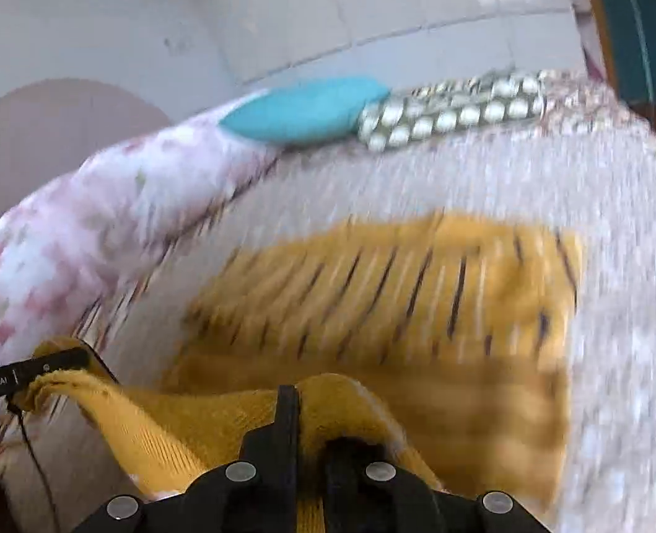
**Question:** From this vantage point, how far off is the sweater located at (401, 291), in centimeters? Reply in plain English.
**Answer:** The sweater located at (401, 291) has a depth from the camera of 34.9 cm.

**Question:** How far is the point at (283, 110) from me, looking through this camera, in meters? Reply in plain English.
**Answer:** From the viewpoint of this photo, the point at (283, 110) is 0.853 m away.

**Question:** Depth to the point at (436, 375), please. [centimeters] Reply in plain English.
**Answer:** The distance between the lens and the point at (436, 375) is 25.5 cm.

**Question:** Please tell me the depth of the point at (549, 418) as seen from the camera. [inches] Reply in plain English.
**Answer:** The camera is separated from the point at (549, 418) by 7.8 in.

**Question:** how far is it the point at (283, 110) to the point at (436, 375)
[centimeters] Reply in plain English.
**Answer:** In the real scene, the point at (283, 110) and the point at (436, 375) are separated by 76.9 cm, point to point.

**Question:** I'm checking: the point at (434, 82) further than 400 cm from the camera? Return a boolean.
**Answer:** false

